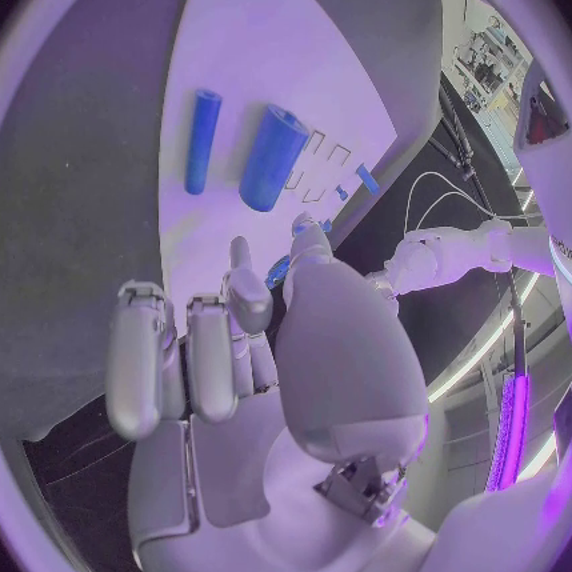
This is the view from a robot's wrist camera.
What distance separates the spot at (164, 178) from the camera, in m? 0.089
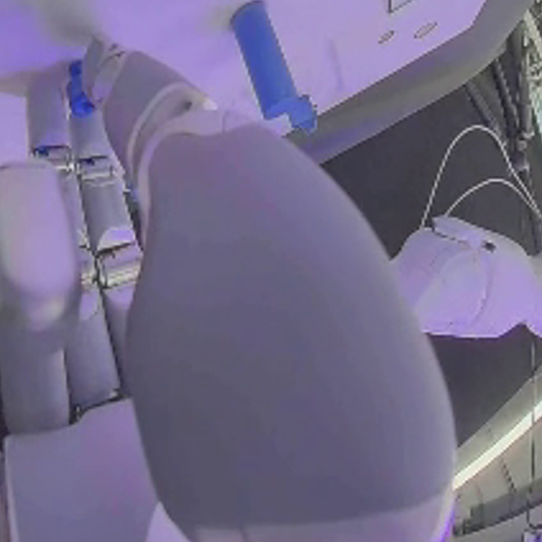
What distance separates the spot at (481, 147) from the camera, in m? 0.721
